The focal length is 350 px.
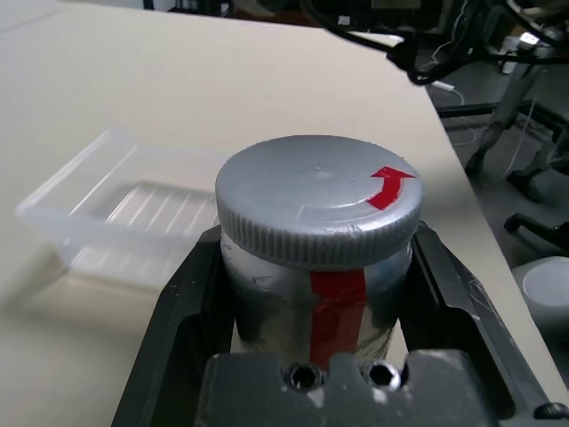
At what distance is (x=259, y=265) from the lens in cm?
8.1

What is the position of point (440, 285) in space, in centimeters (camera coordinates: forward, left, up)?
(8.3, -3.7, -1.7)

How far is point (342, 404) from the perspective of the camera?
0.184ft

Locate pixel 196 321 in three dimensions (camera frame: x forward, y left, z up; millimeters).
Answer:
(78, 20, -24)

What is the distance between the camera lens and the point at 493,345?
0.069m

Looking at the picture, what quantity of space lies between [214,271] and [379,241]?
4.2 cm

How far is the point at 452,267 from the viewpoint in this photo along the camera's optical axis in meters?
0.089

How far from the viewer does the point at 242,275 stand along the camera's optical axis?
86mm

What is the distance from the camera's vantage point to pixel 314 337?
0.087 meters

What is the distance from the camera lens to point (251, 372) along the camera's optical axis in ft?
0.203

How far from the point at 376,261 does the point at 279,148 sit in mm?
44

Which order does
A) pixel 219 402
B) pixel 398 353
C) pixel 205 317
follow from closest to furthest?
1. pixel 219 402
2. pixel 205 317
3. pixel 398 353

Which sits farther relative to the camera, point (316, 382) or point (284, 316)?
point (284, 316)

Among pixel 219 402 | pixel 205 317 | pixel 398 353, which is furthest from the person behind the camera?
pixel 398 353

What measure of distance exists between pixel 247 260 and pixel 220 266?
15 millimetres

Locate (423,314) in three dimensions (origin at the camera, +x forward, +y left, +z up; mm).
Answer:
(86, -34, -24)

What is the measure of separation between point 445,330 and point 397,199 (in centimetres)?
3.2

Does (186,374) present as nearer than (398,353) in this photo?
Yes

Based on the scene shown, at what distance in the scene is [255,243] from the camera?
0.252ft

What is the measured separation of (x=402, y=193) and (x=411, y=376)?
4.0cm

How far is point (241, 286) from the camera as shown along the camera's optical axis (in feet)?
0.288

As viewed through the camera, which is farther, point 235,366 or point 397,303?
point 397,303

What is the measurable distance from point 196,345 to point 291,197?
0.134 ft
